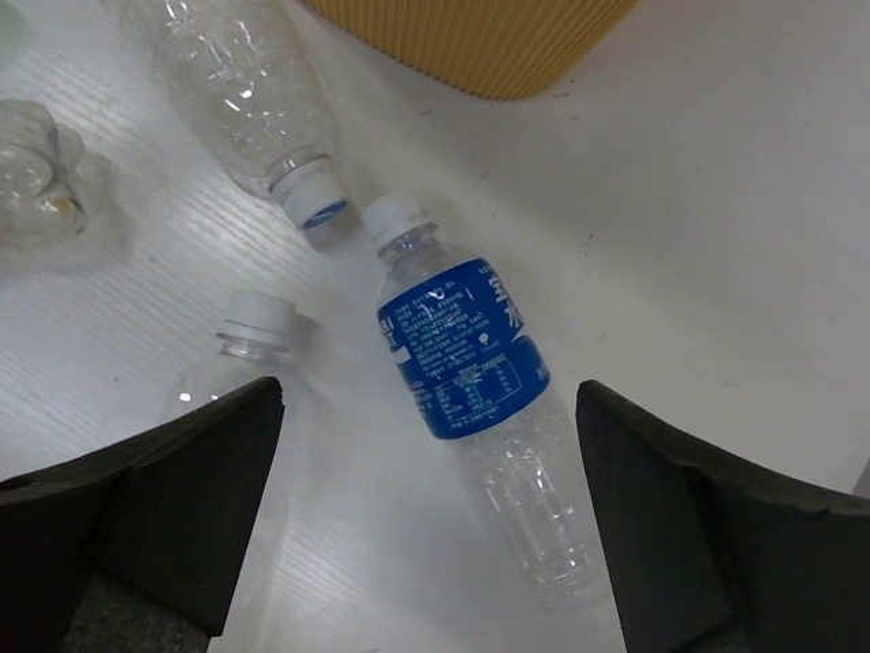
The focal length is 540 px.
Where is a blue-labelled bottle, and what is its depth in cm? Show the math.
Pixel: (476, 373)
Edges: (429, 428), (546, 369)
Span in pixels = √((546 - 429)² + (428 - 369)²) = 131 px
Physical span ≈ 5.9 cm
Depth = focal length × physical span / span in pixels = 540 × 5.9 / 131 = 24.3 cm
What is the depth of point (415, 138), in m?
0.289
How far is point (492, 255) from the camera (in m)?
0.295
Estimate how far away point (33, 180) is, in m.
0.216
